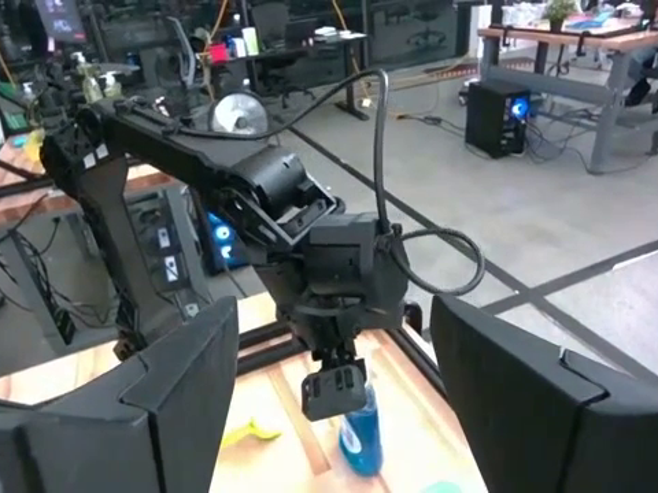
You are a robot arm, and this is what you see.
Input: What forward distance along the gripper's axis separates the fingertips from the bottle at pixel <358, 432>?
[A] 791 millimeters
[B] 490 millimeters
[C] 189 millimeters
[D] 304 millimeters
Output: D
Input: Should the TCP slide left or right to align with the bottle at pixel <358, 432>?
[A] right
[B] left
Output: A
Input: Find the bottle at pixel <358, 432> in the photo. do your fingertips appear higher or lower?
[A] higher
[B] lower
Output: A
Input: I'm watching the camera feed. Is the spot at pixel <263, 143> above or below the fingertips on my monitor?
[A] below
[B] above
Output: B
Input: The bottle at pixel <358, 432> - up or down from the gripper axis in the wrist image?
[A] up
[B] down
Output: B
